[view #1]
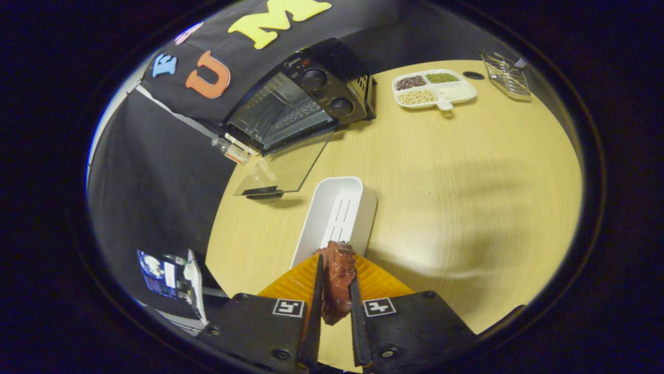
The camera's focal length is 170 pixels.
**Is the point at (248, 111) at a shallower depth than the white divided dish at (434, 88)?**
nope

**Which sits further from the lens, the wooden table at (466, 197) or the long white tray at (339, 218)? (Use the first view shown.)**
long white tray

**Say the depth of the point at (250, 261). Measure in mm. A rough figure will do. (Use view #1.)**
292

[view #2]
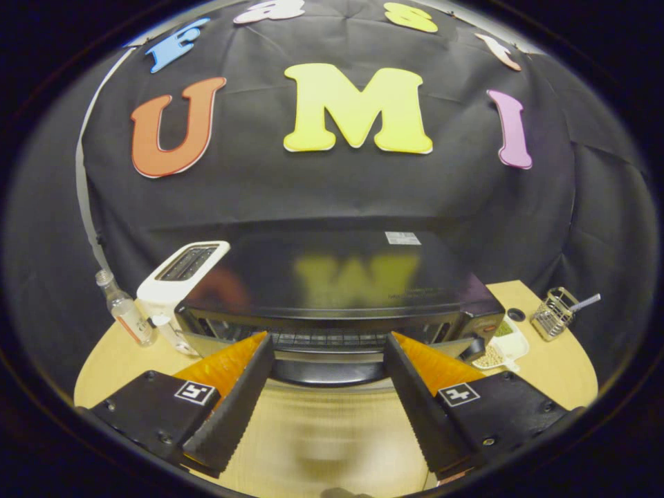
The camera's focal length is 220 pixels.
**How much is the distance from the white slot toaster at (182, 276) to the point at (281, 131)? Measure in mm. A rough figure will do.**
400

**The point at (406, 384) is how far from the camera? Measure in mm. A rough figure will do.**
90

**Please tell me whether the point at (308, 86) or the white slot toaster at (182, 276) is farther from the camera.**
point at (308, 86)

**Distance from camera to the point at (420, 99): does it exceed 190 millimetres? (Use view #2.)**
yep

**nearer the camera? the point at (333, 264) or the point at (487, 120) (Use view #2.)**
point at (333, 264)

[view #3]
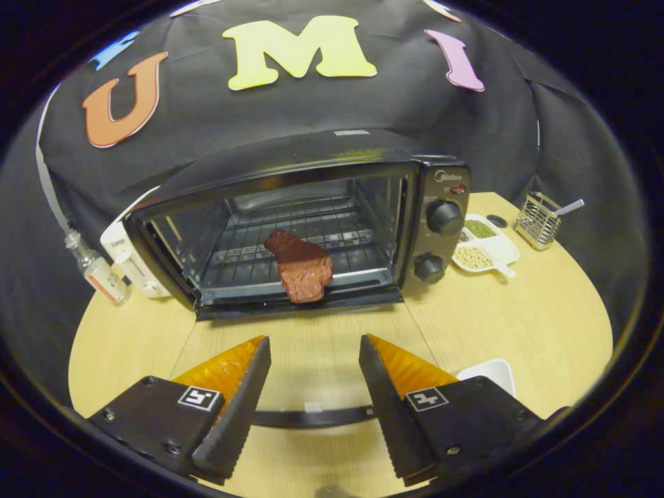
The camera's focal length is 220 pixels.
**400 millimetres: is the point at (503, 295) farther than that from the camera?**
nope

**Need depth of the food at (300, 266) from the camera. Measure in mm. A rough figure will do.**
239

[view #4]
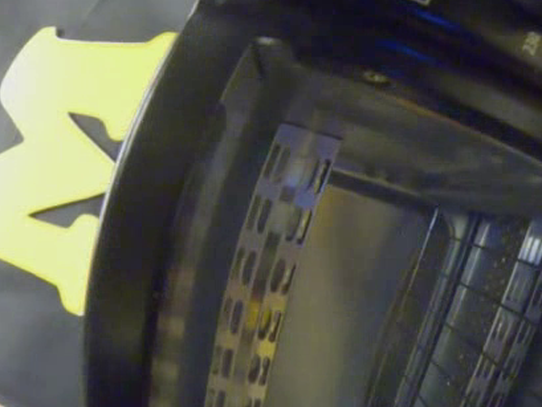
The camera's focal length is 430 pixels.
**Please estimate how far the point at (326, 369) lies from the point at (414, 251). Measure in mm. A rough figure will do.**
115

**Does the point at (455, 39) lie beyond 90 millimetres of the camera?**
nope

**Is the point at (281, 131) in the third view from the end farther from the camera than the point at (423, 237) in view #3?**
yep

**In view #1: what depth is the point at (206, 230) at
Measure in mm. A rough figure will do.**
649

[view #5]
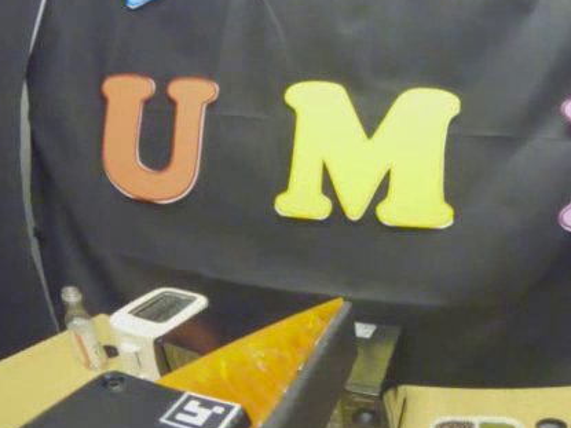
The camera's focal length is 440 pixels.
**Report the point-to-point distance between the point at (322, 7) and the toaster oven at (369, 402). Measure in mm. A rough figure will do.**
804

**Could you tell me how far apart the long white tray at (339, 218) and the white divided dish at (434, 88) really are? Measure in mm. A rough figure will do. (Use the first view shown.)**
306

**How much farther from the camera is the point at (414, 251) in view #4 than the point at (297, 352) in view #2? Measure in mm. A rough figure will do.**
131

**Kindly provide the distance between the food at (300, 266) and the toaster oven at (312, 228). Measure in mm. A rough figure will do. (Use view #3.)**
129

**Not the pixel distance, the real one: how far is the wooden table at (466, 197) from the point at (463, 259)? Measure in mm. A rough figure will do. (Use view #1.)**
73

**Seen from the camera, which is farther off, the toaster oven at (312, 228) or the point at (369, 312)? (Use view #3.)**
toaster oven at (312, 228)

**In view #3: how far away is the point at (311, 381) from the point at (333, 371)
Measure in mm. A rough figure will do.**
26

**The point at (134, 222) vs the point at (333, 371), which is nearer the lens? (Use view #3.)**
point at (134, 222)

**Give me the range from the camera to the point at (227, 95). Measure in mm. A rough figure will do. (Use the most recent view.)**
907

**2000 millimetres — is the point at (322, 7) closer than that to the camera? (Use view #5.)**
yep

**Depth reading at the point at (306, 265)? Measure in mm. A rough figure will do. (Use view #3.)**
240

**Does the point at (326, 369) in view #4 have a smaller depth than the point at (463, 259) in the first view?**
nope

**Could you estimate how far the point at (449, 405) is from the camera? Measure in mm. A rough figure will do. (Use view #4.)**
179

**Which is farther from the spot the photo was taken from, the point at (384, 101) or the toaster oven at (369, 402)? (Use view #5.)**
point at (384, 101)

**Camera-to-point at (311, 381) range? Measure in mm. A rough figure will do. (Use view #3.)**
189

